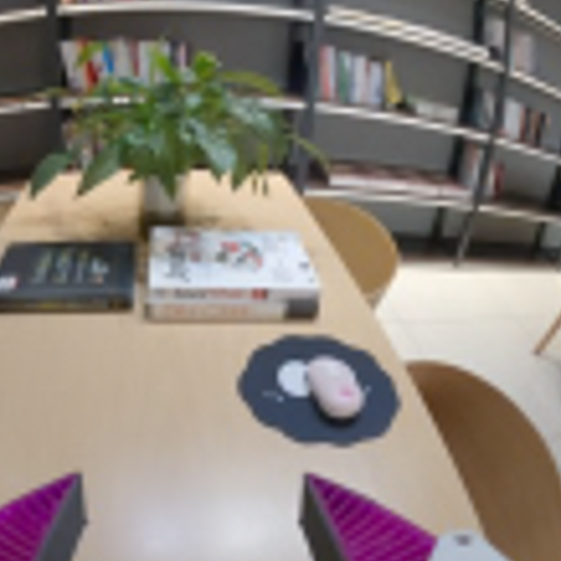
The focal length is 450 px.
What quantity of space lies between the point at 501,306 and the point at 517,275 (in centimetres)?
55.1

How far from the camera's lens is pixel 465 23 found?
7.074ft

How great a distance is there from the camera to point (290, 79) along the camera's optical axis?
216.1 centimetres

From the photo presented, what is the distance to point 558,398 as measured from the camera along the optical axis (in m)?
1.795

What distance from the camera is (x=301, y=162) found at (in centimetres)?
206.2

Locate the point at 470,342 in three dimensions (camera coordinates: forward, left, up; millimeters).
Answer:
(2073, -956, -283)

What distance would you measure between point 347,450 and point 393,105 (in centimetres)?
208.5

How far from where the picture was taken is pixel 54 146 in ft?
5.729

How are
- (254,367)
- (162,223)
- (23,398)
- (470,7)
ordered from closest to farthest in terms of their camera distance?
(23,398) → (254,367) → (162,223) → (470,7)

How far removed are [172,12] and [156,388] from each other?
197.8cm

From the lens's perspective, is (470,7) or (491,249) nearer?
(470,7)

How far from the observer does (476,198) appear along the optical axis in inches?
96.03

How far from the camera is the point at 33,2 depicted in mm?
1608

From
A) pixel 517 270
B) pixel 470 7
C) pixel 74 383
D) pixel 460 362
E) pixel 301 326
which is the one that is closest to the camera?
pixel 74 383

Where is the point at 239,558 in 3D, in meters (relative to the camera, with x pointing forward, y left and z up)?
(0.374, 0.028, -0.265)

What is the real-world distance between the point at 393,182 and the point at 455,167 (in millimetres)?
685

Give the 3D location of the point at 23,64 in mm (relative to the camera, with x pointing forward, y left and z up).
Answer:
(1779, 1205, 1112)

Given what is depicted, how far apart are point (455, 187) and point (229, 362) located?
230.3cm

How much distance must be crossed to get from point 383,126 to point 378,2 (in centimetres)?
73.1

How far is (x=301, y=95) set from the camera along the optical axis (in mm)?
2067

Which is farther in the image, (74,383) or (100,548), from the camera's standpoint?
(74,383)

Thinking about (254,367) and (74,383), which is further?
(254,367)

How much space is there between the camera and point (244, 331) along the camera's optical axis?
66.8 cm
